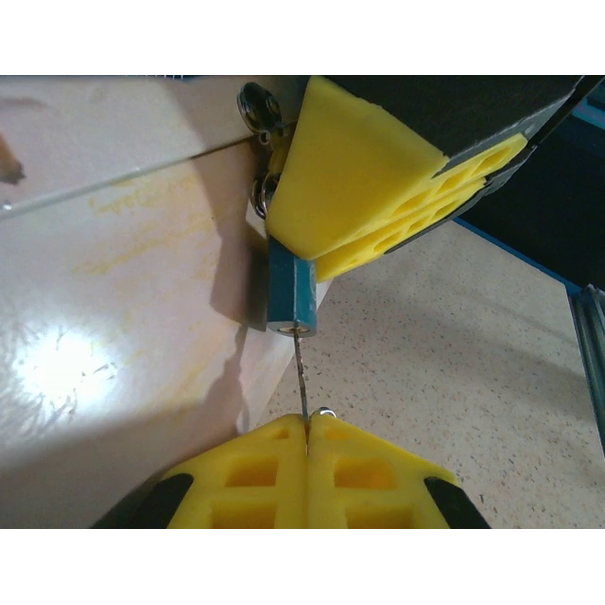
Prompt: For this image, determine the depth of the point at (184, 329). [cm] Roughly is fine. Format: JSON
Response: {"estimate_cm": 8}

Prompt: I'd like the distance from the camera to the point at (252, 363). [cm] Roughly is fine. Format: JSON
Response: {"estimate_cm": 10}

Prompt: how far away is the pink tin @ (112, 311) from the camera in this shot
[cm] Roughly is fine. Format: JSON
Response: {"estimate_cm": 6}

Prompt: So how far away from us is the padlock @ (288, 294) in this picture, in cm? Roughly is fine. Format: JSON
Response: {"estimate_cm": 9}

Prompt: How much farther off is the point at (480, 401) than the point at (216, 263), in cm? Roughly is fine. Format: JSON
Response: {"estimate_cm": 21}

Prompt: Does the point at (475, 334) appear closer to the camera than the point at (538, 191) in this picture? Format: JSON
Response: {"estimate": true}

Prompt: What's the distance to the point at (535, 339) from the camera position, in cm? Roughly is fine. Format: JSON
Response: {"estimate_cm": 41}

